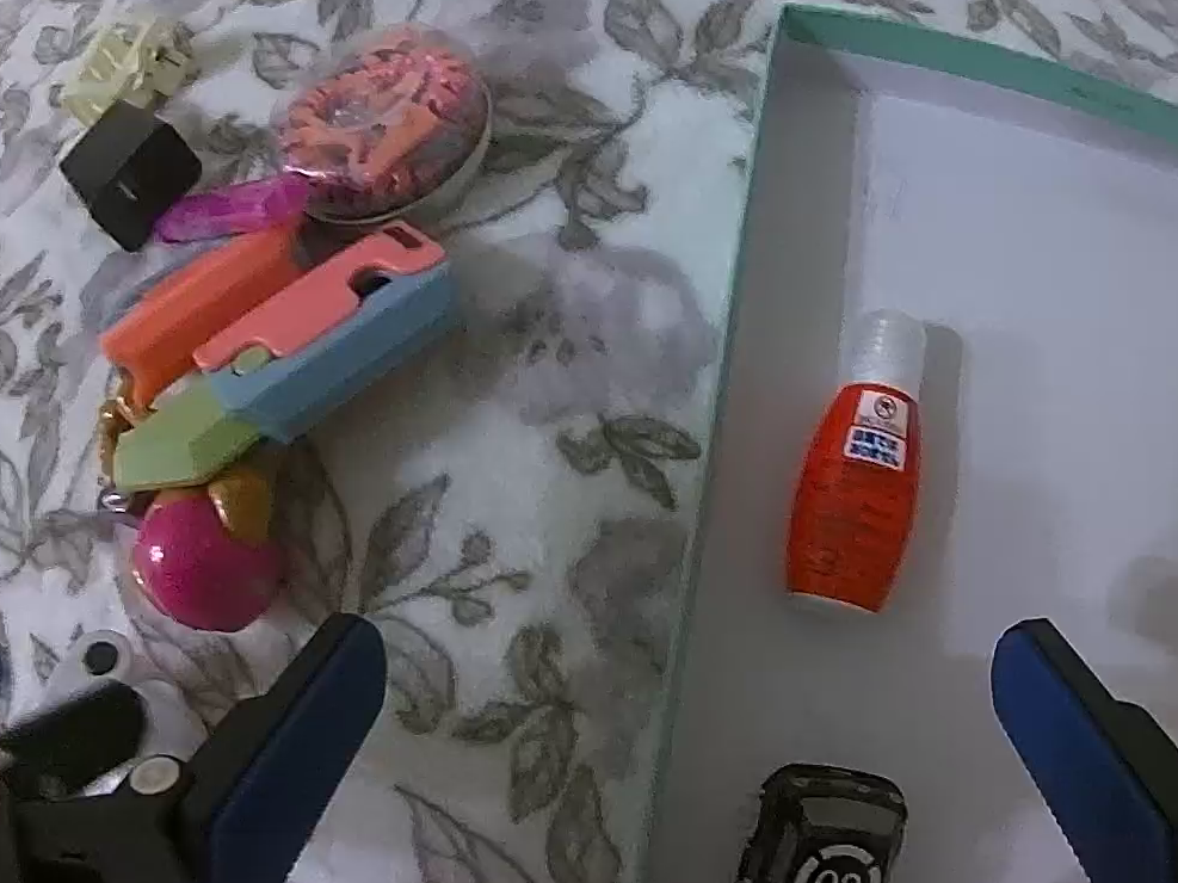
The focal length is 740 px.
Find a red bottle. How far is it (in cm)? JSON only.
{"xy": [851, 514], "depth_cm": 15.6}
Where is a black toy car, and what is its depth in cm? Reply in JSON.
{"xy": [825, 844], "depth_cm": 12.4}
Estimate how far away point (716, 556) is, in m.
0.172
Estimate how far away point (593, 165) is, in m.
0.214
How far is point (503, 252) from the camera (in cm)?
20.3
